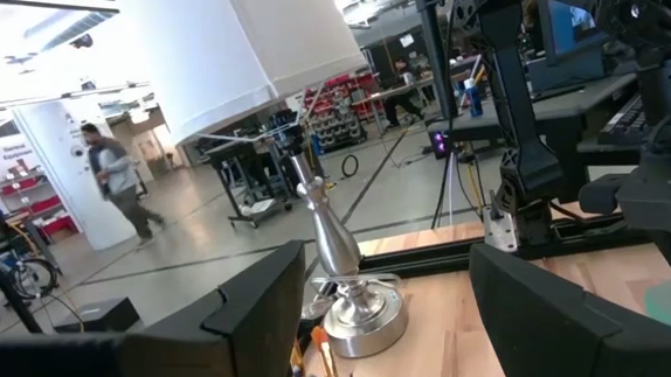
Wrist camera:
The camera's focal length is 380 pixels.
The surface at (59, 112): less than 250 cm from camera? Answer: No.
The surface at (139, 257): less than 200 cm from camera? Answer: No.
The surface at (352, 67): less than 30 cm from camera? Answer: No.
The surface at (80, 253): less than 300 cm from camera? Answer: No.
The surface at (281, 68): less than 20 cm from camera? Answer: No.
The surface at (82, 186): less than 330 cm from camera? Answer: No.
